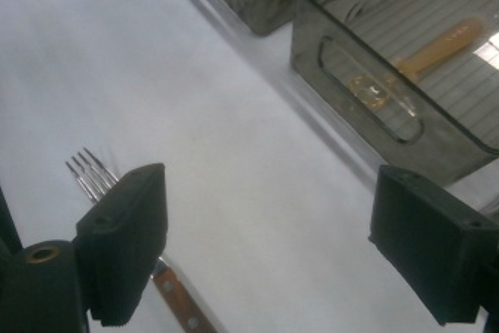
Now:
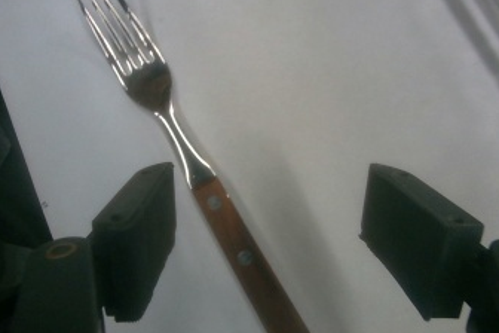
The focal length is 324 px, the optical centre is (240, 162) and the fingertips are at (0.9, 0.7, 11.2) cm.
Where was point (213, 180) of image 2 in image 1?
[166, 269]
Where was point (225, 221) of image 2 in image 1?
[177, 298]
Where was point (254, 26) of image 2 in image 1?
[186, 159]
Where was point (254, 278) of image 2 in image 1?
out of view
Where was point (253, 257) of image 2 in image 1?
[199, 321]
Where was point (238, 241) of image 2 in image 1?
[187, 311]
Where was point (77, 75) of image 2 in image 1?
[71, 213]
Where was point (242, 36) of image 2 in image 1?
[179, 168]
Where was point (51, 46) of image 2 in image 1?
[52, 197]
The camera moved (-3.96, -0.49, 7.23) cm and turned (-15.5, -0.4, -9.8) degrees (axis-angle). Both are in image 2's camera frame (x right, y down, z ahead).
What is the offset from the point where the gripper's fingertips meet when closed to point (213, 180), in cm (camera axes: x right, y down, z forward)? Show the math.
Same point in image 1: (166, 269)
Lens distortion: small
With the camera's turn undone = (166, 269) rotated by (15.5, 0.4, 9.8) degrees = (163, 165)
Disparity in x = 163 - 213 = -50 px
Pixels from centre = 163 - 240 = -77 px
Depth = (focal length × move right - pixels from centre × move ahead) / disparity = (324 × (-3.96) - (-77) × 7.23) / (-50) = (-1283.04 - (-556.71)) / (-50) = -726.33 / (-50) = 14.5 cm
Right of the camera = (x - centre x) × depth / focal length = (213 - 240) × 14.5 / 324 = -1.2 cm
Down from the camera = (y - centre y) × depth / focal length = (180 - 162) × 14.5 / 324 = 0.8 cm
From the fingertips = (right, down, depth) - fingertips = (-1.2, 0.8, 14.5) - (0.9, 0.7, 11.2) = (-2.1, 0.1, 3.3) cm
Would closing now pinch that exact spot? no
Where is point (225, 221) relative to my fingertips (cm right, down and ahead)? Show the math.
Same point in image 1: (177, 298)
Lens distortion: small
With the camera's turn undone = (177, 298) rotated by (15.5, 0.4, 9.8) degrees = (170, 192)
Disparity in x = 170 - 225 = -55 px
Pixels from centre = 170 - 240 = -70 px
Depth = (focal length × move right - pixels from centre × move ahead) / disparity = (324 × (-3.96) - (-70) × 7.23) / (-55) = (-1283.04 - (-506.1)) / (-55) = -776.94 / (-55) = 14.1 cm
Right of the camera = (x - centre x) × depth / focal length = (225 - 240) × 14.1 / 324 = -0.7 cm
Down from the camera = (y - centre y) × depth / focal length = (221 - 162) × 14.1 / 324 = 2.6 cm
From the fingertips = (right, down, depth) - fingertips = (-0.7, 2.6, 14.1) - (0.9, 0.7, 11.2) = (-1.6, 1.9, 2.9) cm
Would closing now pinch that exact spot? no
